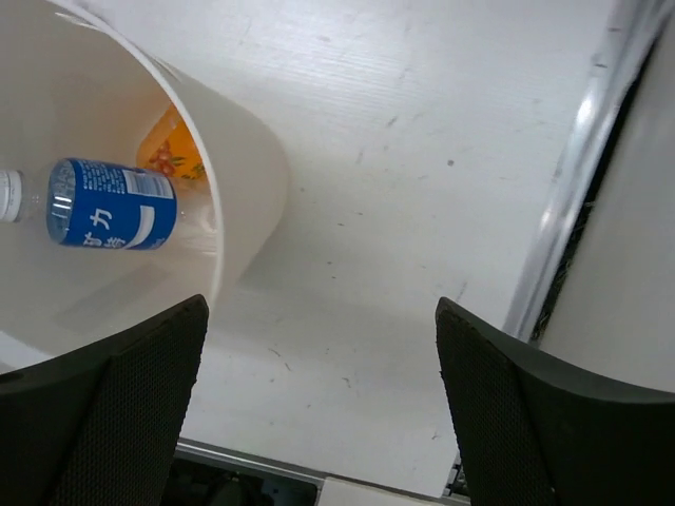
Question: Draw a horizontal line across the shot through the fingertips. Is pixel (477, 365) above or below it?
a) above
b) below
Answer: b

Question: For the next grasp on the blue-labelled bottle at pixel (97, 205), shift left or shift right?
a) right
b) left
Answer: b

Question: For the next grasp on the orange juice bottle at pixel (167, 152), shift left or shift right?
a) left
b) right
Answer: a

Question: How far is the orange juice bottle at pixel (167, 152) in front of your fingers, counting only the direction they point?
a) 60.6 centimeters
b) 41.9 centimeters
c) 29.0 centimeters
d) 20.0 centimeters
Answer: d

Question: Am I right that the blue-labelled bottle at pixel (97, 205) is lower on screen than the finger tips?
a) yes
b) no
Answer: b

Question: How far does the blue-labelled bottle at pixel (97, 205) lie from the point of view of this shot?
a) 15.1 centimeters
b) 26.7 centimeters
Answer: b

